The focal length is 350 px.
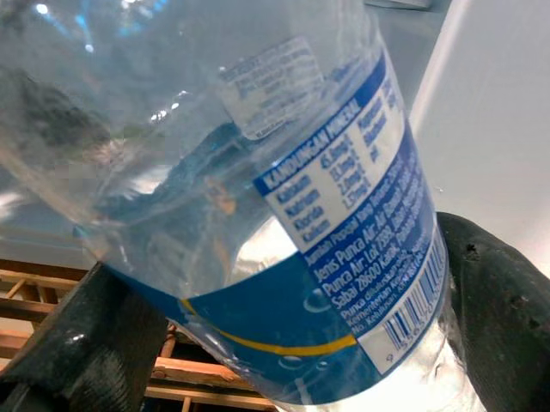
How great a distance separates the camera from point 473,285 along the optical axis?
0.072m

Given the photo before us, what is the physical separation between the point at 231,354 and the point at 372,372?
2.7cm

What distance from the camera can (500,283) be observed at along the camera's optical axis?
0.065 meters

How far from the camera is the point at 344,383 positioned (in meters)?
0.066

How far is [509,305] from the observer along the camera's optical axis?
6.3 centimetres

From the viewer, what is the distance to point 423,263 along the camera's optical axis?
63 millimetres

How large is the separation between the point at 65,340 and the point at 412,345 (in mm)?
60

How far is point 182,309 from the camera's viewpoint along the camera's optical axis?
2.44 inches

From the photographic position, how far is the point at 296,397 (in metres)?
0.068

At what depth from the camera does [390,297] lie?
0.199 feet

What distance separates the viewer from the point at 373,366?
0.206ft

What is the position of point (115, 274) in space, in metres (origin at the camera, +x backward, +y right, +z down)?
(-0.064, -0.030, 0.014)

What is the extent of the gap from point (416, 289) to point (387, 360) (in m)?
0.014

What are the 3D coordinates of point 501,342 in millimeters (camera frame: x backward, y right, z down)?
(-65, 43, 27)

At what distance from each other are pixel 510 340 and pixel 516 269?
0.013 m

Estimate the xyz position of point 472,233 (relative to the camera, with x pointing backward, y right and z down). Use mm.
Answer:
(-77, 44, 7)
